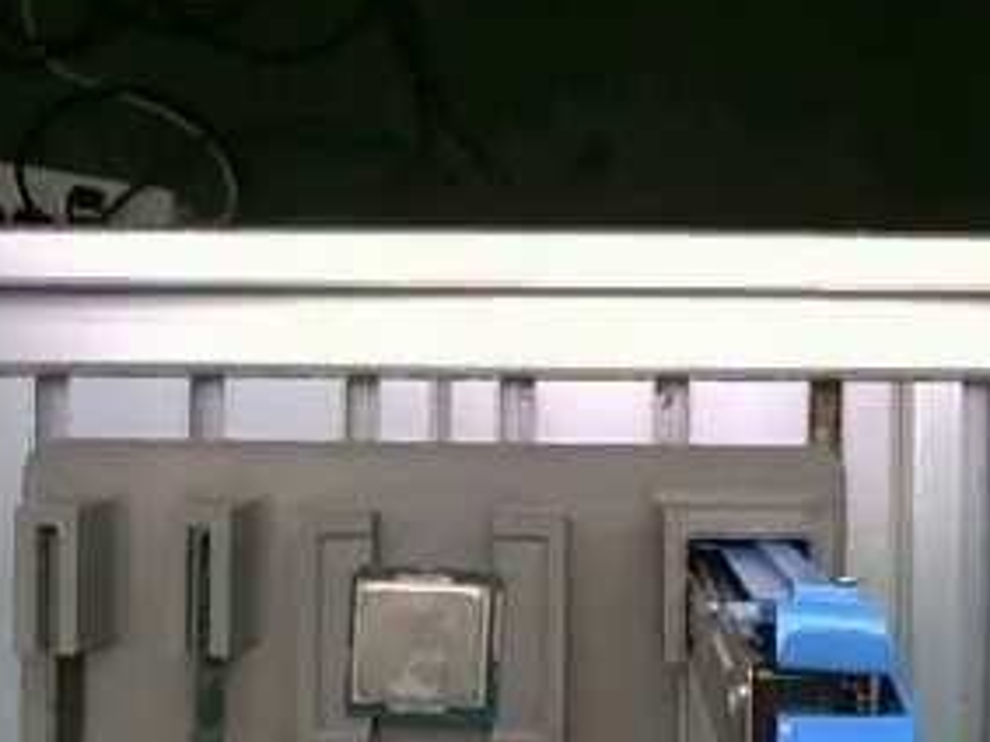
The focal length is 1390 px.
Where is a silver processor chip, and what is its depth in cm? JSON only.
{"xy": [421, 635], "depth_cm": 33.5}
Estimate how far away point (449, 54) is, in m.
1.185
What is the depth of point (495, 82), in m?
1.186
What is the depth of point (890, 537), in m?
0.360
